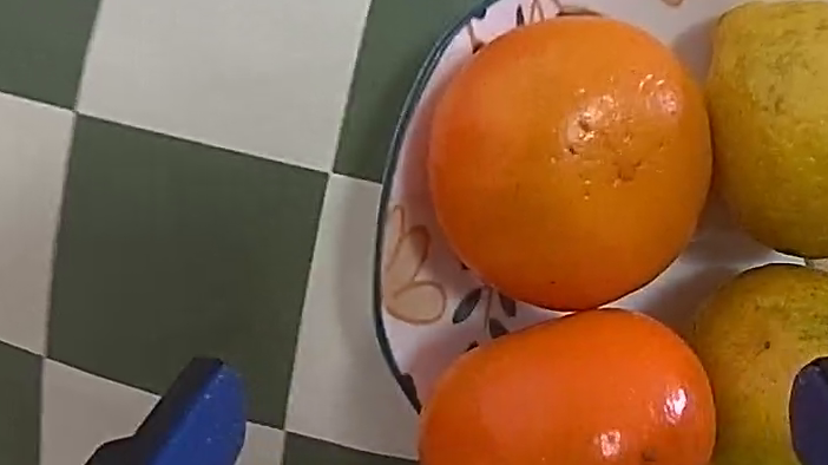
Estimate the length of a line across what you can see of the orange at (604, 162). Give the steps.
Real size ≈ 5.9 cm
Opposite edges: (428, 162), (710, 162)
Size in pixels = 710 - 428 = 282 px
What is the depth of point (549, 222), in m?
0.137
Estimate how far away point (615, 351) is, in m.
0.131
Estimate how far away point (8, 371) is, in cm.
17.8
